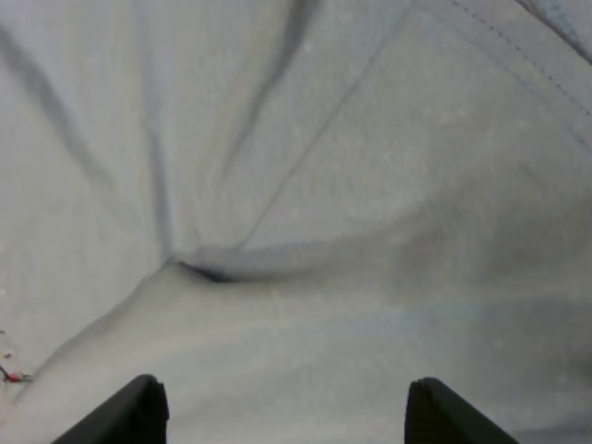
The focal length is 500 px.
Prompt: Depth estimate for the point at (197, 215), please. Give it in cm.
Response: Depth: 23.6 centimeters.

Prompt: Looking at this photo, what's the depth of the point at (451, 20)? Give it in cm.
Response: Approximately 15.5 centimeters.

Prompt: Tell me the distance from the viewpoint to the point at (500, 437). Give it in cm.
Response: About 6.8 centimeters.

Prompt: From this vantage point, how far off is the point at (53, 398)? Give it in cm.
Response: Depth: 37.6 centimeters.

Prompt: From where the camera is, is the point at (251, 172) the more distant one compared to the point at (420, 80)?
Response: Yes

Prompt: I need the actual distance from the point at (451, 20) to the point at (500, 437), not the on-screen one. Give it in cm.
Response: That's roughly 12.8 centimeters.

Prompt: Give me the range from the camera to the point at (300, 358). Give it in cm.
Response: 23.6 centimeters or so.

